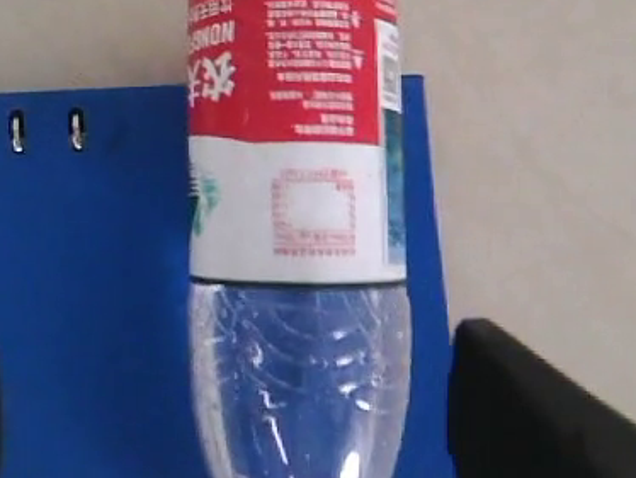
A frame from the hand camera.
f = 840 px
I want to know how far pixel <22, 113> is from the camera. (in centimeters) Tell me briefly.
The depth is 25.5 centimeters.
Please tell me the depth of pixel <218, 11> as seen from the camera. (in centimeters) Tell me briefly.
Maybe 22.4 centimeters.
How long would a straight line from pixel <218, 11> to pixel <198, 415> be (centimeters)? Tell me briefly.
roughly 11.0 centimeters
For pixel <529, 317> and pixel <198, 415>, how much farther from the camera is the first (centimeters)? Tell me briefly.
by 9.3 centimeters
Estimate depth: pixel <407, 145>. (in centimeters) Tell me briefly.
29.3 centimeters.
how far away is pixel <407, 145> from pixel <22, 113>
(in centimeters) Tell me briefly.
~13.0 centimeters
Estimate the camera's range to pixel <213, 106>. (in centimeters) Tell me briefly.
About 22.4 centimeters from the camera.
